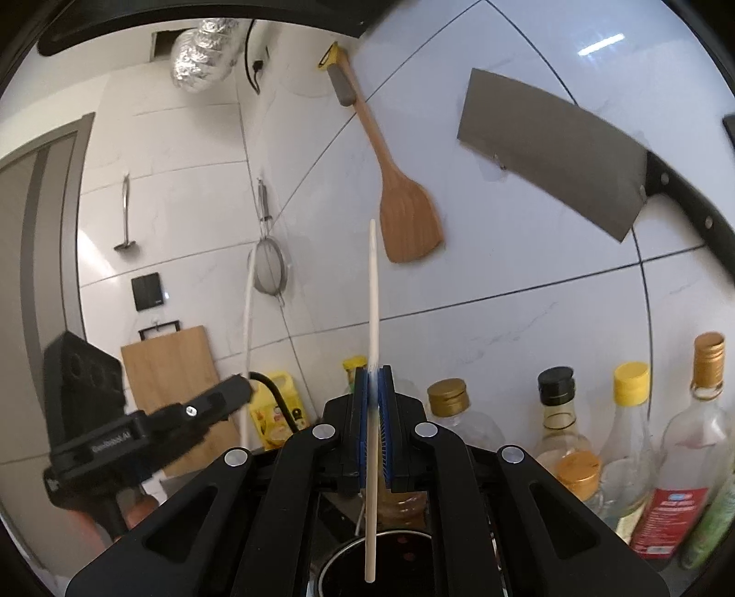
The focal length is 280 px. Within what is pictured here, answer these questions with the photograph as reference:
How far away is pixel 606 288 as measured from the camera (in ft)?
0.550

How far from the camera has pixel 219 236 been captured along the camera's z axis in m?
0.722

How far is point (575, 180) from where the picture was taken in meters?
0.160

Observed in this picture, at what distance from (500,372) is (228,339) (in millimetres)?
671

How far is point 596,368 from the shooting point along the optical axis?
0.184 metres

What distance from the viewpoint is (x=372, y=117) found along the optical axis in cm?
31.8

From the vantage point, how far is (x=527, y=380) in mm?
247

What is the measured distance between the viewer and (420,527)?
10.45 inches

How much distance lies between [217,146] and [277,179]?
0.383 m

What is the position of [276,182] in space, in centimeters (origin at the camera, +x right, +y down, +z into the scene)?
(-22.0, -30.0, 62.2)

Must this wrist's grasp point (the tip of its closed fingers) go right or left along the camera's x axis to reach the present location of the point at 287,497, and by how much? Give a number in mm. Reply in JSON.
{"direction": "left", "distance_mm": 20}

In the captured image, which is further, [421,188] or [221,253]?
[221,253]

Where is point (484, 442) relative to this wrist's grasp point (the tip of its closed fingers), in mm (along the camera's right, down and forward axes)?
(98, 79, 75)

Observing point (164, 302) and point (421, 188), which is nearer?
point (421, 188)

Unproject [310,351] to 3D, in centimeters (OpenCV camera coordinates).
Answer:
(-14.0, 11.5, 68.9)

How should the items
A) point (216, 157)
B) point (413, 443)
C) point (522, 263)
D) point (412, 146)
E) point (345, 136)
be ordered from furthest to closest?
point (216, 157)
point (345, 136)
point (412, 146)
point (522, 263)
point (413, 443)

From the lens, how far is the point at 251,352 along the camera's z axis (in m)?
0.732

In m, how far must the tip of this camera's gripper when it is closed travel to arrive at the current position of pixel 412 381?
0.284

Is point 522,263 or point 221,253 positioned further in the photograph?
point 221,253

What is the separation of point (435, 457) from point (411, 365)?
1.080ft

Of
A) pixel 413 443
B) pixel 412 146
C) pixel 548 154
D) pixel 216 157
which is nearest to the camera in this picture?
pixel 413 443

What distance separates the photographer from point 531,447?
0.249 metres

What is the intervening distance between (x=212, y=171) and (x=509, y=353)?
3.008 feet

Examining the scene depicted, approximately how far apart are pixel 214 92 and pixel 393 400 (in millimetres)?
1214

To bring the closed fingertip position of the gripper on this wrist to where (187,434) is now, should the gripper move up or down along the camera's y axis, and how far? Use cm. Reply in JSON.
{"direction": "down", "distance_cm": 3.9}

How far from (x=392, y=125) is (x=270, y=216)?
48.9 centimetres

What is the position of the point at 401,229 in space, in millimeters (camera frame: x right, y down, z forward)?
(41, -91, 330)
